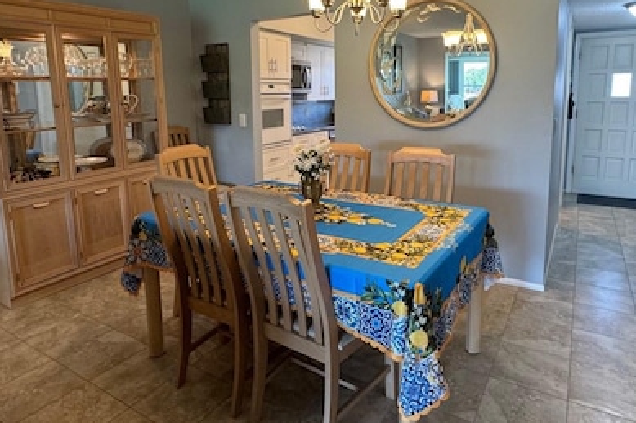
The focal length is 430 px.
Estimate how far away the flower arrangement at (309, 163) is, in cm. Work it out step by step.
Edge pixels: (327, 142), (302, 180)
Real size ≈ 23.0 cm
Size in pixels = √((327 − 302)² + (180 − 142)²) = 45 px
Depth = focal length × real size ÷ size in pixels = 430 × 23.0 ÷ 45 = 219.8 cm
